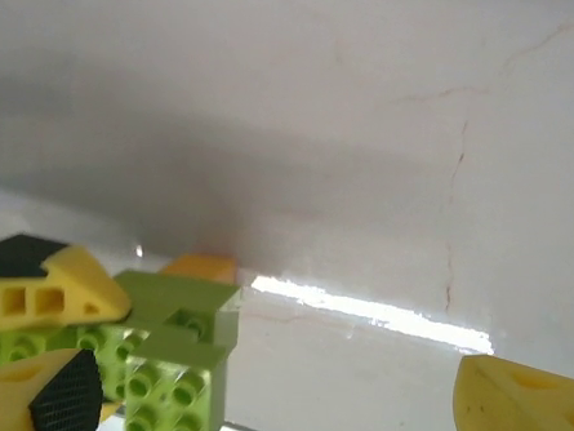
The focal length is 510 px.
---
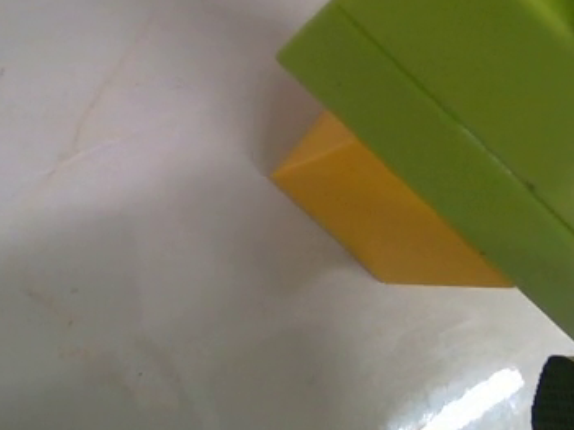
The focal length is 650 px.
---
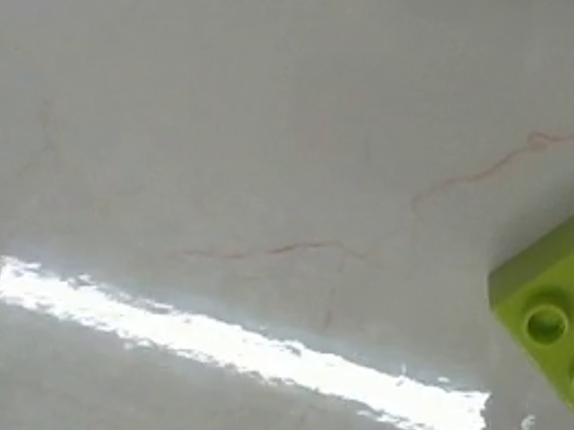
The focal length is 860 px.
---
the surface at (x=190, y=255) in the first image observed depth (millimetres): 304
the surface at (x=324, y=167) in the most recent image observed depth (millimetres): 187
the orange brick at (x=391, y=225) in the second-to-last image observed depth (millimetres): 104
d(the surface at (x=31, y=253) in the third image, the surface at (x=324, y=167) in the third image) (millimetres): 74
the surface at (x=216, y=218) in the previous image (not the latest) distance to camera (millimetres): 119
